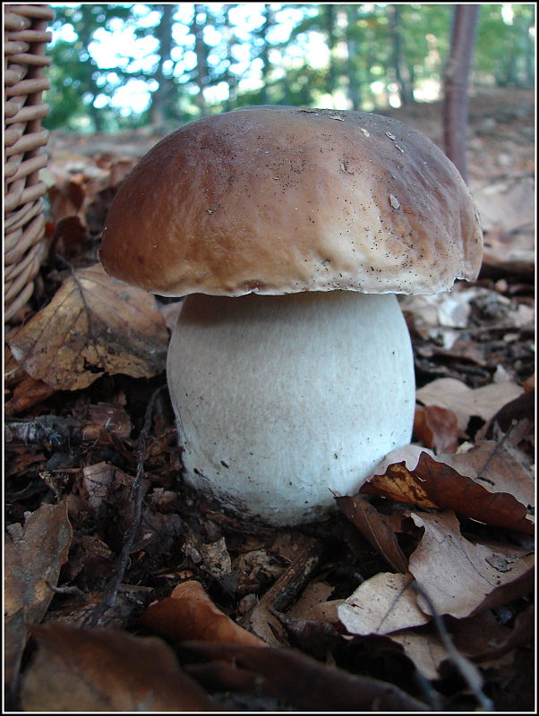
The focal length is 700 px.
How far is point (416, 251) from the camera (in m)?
0.216
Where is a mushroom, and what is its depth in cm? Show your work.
Location: (291, 293)
Edge pixels: (273, 522), (305, 110)
Span in pixels = √((305 − 273)² + (522 − 110)²) = 413 px
Physical span ≈ 13.7 cm
Depth = focal length × physical span / span in pixels = 700 × 13.7 / 413 = 23.2 cm
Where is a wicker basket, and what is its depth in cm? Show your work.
Location: (25, 149)
Edge pixels: (14, 321), (28, 4)
Span in pixels = √((28 − 14)² + (321 − 4)²) = 317 px
Physical span ≈ 12.2 cm
Depth = focal length × physical span / span in pixels = 700 × 12.2 / 317 = 26.9 cm
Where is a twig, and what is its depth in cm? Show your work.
Location: (132, 527)
Edge pixels: (95, 626), (161, 386)
Span in pixels = √((161 − 95)² + (626 − 386)²) = 249 px
Physical span ≈ 7.5 cm
Depth = focal length × physical span / span in pixels = 700 × 7.5 / 249 = 21.1 cm
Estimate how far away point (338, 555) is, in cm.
24.8
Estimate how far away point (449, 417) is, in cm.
30.7
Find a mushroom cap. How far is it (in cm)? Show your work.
Location: (294, 208)
Edge pixels: (108, 214), (474, 206)
Span in pixels = √((474 − 108)² + (214 − 206)²) = 366 px
Physical span ≈ 11.2 cm
Depth = focal length × physical span / span in pixels = 700 × 11.2 / 366 = 21.4 cm
